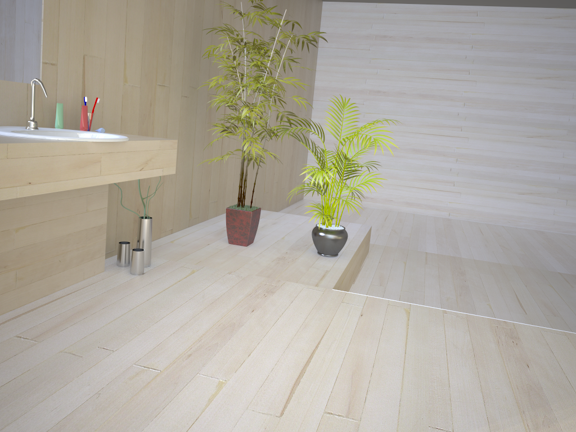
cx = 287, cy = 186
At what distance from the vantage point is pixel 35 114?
2328 mm

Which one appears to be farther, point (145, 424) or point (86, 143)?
point (86, 143)

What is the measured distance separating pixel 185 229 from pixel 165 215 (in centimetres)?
36

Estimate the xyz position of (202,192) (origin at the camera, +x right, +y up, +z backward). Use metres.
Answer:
(-0.72, -0.05, -4.20)

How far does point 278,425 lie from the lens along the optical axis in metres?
1.52

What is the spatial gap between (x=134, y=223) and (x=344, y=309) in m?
1.52

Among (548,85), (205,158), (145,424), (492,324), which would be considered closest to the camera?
(145,424)

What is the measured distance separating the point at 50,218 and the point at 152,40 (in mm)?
1418

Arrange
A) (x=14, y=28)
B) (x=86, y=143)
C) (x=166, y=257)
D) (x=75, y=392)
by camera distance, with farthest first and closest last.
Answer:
(x=166, y=257) → (x=14, y=28) → (x=86, y=143) → (x=75, y=392)

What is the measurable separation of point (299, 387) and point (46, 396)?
2.69 feet

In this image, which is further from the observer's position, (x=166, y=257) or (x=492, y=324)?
(x=166, y=257)

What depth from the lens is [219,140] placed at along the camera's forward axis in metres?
4.42

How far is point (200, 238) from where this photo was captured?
3.70 meters

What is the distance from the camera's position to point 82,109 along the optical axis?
2.42 m

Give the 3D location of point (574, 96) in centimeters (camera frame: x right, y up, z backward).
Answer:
(387, 121, -672)

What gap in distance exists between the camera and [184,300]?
8.09ft

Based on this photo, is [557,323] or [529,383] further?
[557,323]

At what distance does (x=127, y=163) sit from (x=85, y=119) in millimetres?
461

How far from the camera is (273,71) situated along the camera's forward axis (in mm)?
5651

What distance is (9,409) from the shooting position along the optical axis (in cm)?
148

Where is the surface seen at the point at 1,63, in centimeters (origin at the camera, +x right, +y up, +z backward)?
(-122, 52, -212)

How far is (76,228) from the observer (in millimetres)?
2505

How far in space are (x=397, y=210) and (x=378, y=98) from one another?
169 centimetres
